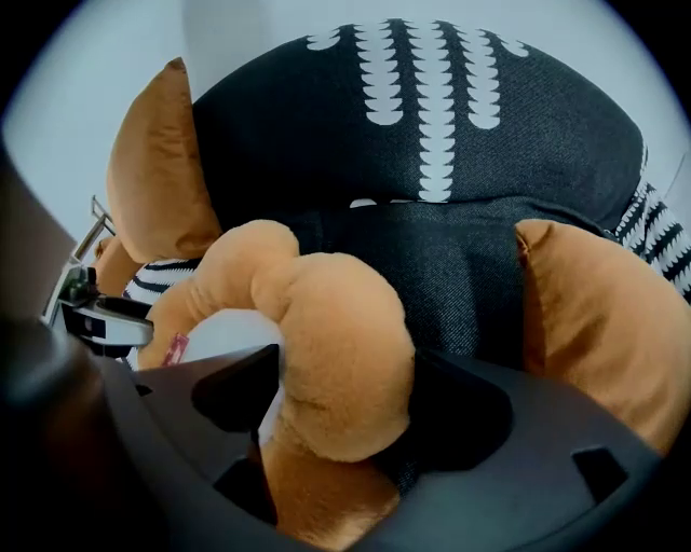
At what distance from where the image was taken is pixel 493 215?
0.607 feet
